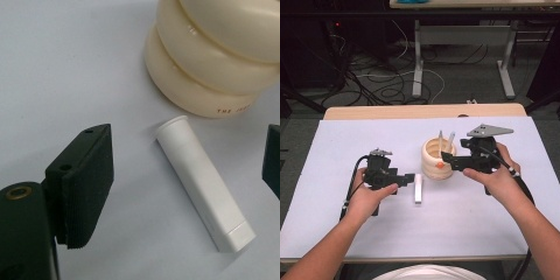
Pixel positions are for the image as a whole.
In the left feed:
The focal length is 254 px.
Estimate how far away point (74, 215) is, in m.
0.07
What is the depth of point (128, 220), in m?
0.15
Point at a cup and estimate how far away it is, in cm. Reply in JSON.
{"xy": [235, 53], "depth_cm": 14.2}
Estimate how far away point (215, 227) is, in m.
0.15
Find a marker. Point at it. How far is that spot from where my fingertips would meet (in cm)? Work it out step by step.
Where the fingertips would meet: at (195, 154), depth ≈ 11.2 cm
Marker: at (204, 184), depth ≈ 15.3 cm
Forward = object depth - fingertip depth = 15.3 - 11.2 = 4.1 cm
Right of the fingertips ≈ 0.9 cm
Down from the fingertips ≈ 2.1 cm
Straight-line distance = √(forward² + right² + down²) = √(4.1² + 0.9² + 2.1²) = 4.7 cm
